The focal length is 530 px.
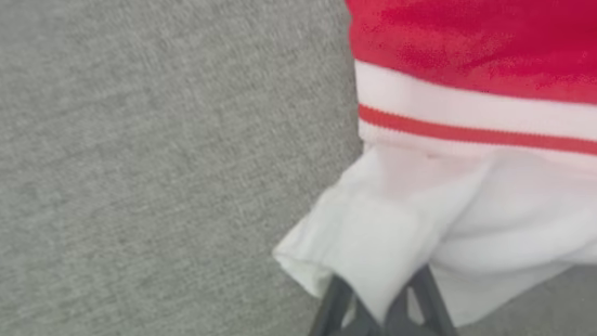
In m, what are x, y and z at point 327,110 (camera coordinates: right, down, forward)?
(0.008, -0.016, 0.150)

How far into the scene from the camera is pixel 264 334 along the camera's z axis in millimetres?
136

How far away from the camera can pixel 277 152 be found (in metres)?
0.15

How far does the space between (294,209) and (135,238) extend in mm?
40

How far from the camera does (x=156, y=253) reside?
142 mm

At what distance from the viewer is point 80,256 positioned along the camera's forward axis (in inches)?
5.61

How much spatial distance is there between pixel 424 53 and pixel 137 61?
78 mm

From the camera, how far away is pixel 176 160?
0.15m

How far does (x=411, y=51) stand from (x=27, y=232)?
0.347ft

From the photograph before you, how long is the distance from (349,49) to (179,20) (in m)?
0.05

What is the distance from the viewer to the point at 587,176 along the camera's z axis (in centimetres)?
11.6

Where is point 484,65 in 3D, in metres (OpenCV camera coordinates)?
(0.048, -0.027, 0.134)

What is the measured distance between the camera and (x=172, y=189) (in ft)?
0.48

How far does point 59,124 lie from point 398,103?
88 mm

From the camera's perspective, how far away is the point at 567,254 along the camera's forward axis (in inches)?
4.38

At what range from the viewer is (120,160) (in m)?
0.15

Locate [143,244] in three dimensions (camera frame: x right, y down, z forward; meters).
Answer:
(-0.038, 0.020, 0.142)

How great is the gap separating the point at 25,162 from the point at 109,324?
4.7 cm
